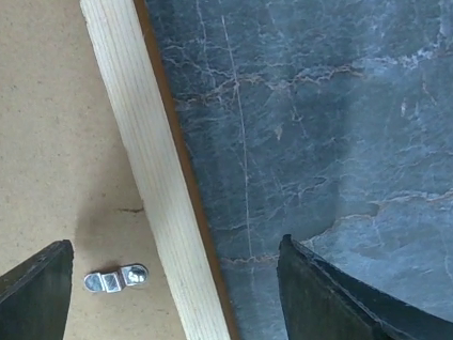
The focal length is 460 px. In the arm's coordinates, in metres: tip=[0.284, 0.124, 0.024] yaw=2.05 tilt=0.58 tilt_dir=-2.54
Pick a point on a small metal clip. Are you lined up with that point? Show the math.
Small metal clip: pixel (100, 282)
Spot straight below the gripper: (174, 247)
Gap right in the picture ≈ -0.028 m
Gap up in the picture ≈ -0.018 m
Picture right, in the arm's axes = (cos(yaw), sin(yaw)) = (cos(2.05), sin(2.05)) = (-0.461, 0.887)
Picture up, in the arm's axes = (-sin(yaw), cos(yaw)) = (-0.887, -0.461)
Move = gap right × picture right + gap up × picture up = -0.028 × (-0.461, 0.887) + (-0.018) × (-0.887, -0.461) = (0.029, -0.017) m
Target = tip + move = (0.284, 0.124) + (0.029, -0.017) = (0.313, 0.107) m
Length of the move = √(0.029² + (-0.017)²) = 0.034 m
Lined up (within 0.02 m)? 0.034 ≥ 0.02, so no
